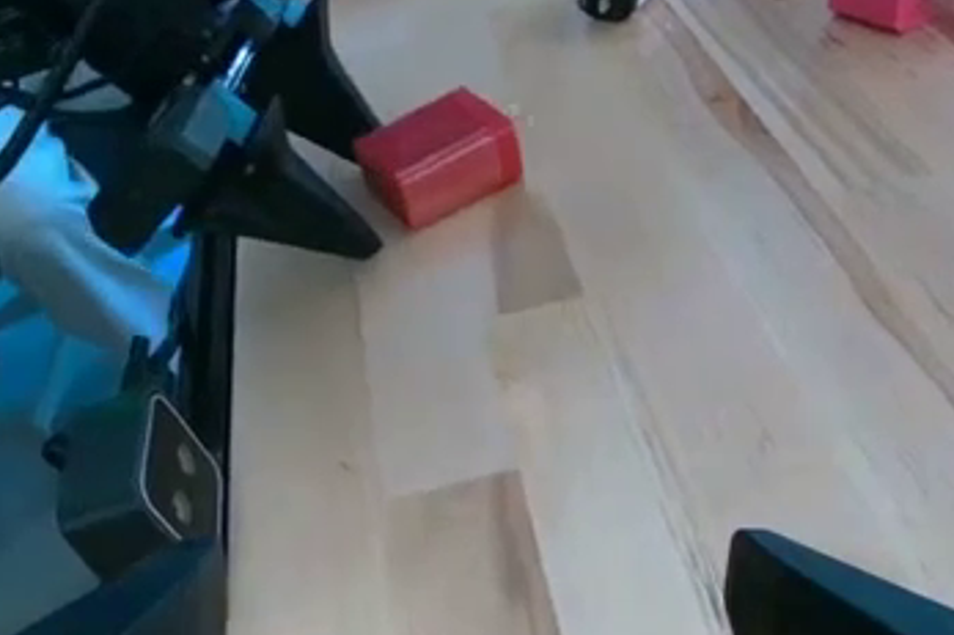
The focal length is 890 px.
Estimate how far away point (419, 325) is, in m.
0.332
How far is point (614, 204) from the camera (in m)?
0.352
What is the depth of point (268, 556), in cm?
27.6
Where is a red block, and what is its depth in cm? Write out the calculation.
Location: (438, 160)
Opposite edges: (375, 191), (513, 122)
Apparent size = √((513 - 375)² + (191 - 122)²) = 154 px
Actual size ≈ 6.3 cm
Distance = focal length × actual size / apparent size = 890 × 6.3 / 154 = 36.4 cm
